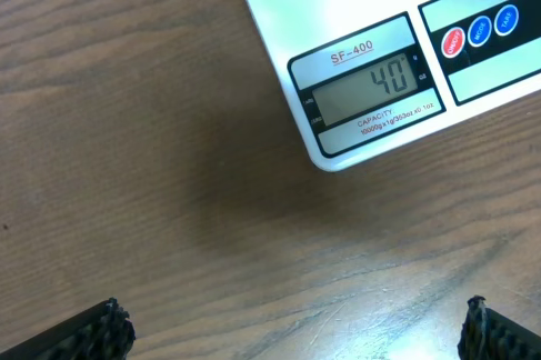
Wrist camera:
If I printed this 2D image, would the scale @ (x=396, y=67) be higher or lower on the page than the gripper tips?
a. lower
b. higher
b. higher
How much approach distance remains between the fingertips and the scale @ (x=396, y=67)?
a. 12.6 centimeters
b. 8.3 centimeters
a. 12.6 centimeters
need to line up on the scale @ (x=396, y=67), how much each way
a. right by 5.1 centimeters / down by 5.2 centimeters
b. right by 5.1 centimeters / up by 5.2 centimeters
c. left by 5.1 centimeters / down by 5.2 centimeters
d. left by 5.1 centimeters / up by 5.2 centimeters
b. right by 5.1 centimeters / up by 5.2 centimeters
